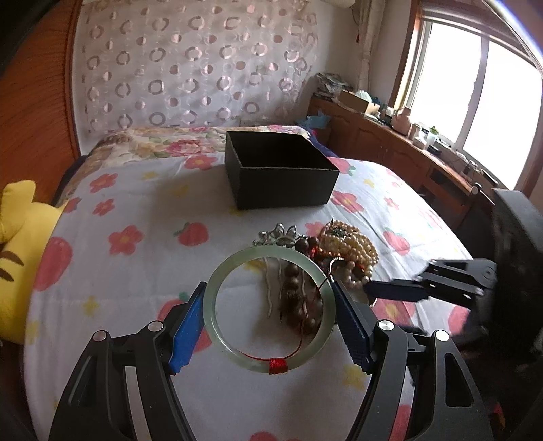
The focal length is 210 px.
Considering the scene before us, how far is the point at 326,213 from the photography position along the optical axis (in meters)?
0.27

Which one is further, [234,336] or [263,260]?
[263,260]

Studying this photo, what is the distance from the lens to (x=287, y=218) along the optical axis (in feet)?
0.83

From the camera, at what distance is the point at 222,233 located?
0.22m

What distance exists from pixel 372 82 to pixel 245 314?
7.847 ft

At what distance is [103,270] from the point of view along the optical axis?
0.15 m

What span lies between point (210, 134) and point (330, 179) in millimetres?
1100

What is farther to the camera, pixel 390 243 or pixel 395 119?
pixel 395 119

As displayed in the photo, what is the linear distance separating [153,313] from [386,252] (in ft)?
0.87

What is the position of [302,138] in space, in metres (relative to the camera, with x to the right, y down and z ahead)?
(0.052, -0.153, 0.319)

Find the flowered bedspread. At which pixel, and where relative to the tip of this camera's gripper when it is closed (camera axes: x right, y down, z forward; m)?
(136, 271), offset (-0.125, 0.004, 0.032)

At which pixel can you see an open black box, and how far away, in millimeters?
(282, 183), 235 millimeters

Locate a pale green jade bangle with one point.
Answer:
[272, 253]

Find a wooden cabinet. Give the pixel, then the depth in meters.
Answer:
(407, 153), 1.144 meters

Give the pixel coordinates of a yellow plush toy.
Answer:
[20,237]

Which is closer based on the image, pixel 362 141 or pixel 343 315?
pixel 343 315

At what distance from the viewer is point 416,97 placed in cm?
131.3

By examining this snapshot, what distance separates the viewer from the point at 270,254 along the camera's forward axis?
0.374 feet

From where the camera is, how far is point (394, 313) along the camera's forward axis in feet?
0.57

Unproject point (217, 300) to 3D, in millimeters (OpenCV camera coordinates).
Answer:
(-44, 57, 163)

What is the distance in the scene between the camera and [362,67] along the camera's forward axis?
1463mm

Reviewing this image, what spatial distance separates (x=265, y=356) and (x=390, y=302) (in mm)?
139
